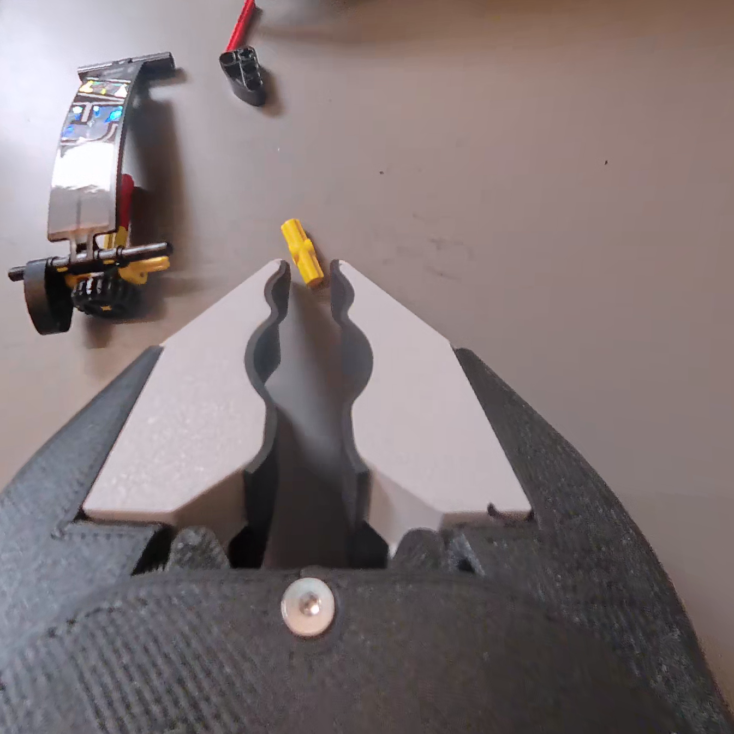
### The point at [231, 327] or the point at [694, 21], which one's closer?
The point at [231, 327] sits closer.

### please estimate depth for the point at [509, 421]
The point at [509, 421] sits about 8.5 cm away.

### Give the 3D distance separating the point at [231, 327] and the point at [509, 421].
Close to 6.1 cm.

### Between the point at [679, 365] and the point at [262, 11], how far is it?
My estimate is 20.9 cm.

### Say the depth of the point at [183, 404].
Estimated at 7.9 cm.

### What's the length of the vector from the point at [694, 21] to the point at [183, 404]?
approx 23.3 cm

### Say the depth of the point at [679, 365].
Looks like 15.2 cm.

